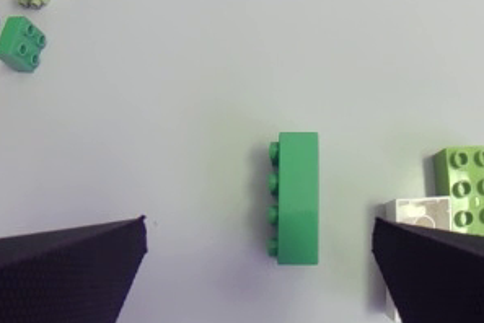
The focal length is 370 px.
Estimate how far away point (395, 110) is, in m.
0.209
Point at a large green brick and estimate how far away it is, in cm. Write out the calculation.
Pixel: (295, 150)
Endpoints: (294, 132), (294, 263)
Span in pixels = 263 - 132 = 131 px
True span: about 6.1 cm
Depth = focal length * true span / span in pixels = 370 * 6.1 / 131 = 17.2 cm
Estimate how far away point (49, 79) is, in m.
0.231
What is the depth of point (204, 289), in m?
0.188
